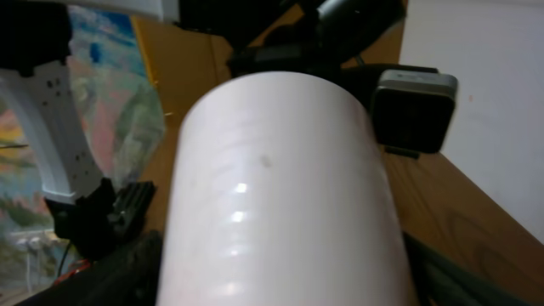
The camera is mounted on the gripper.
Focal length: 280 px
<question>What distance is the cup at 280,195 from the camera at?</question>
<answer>7.0 cm.</answer>
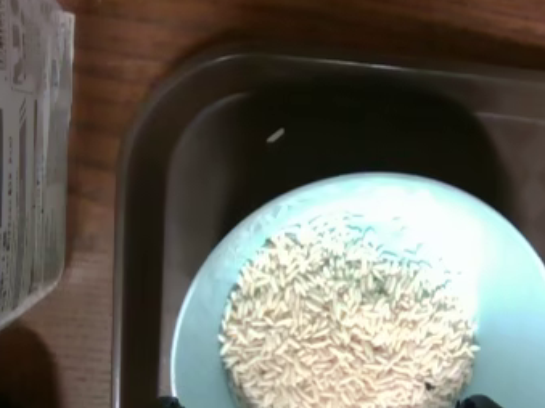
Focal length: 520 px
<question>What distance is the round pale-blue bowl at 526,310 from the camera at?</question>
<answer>16.4 cm.</answer>
